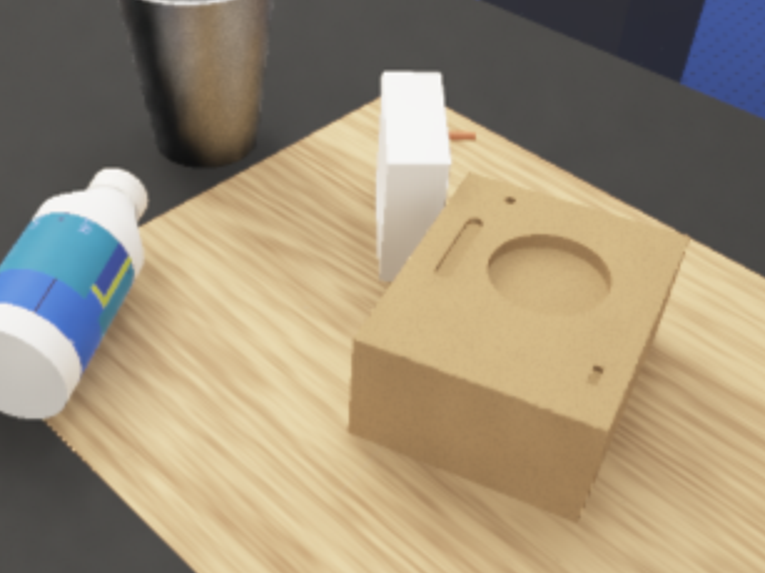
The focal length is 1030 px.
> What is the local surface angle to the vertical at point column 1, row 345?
1 degree.
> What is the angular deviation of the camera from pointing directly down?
48 degrees.
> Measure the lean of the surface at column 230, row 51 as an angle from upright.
7 degrees.
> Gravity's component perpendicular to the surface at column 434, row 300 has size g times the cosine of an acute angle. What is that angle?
0 degrees.
